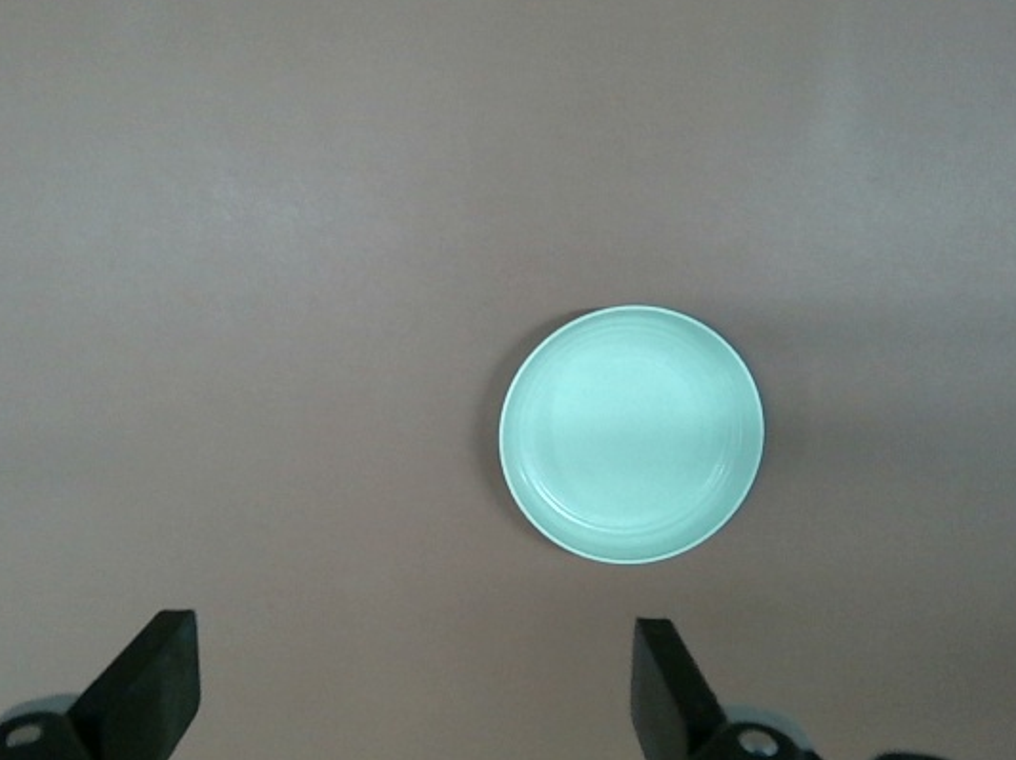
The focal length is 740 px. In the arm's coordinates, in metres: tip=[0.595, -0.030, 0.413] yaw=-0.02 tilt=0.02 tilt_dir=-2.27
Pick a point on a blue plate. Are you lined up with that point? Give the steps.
Blue plate: pixel (633, 410)
Where the gripper would land: (458, 399)
Offset right in the picture ~ 0.135 m
Offset up in the picture ~ -0.010 m
Picture right, in the arm's axes = (cos(yaw), sin(yaw)) = (cos(-0.02), sin(-0.02)) = (1.000, -0.020)
Picture up, in the arm's axes = (-sin(yaw), cos(yaw)) = (0.020, 1.000)
Move = offset right * picture right + offset up * picture up = 0.135 * (1.000, -0.020) + (-0.010) * (0.020, 1.000) = (0.135, -0.013) m
New position = tip + move = (0.595, -0.030) + (0.135, -0.013) = (0.730, -0.043) m
Length of the move = sqrt(0.135**2 + (-0.013)**2) = 0.136 m
Lined up (within 0.02 m)? 0.136 >= 0.02, so no
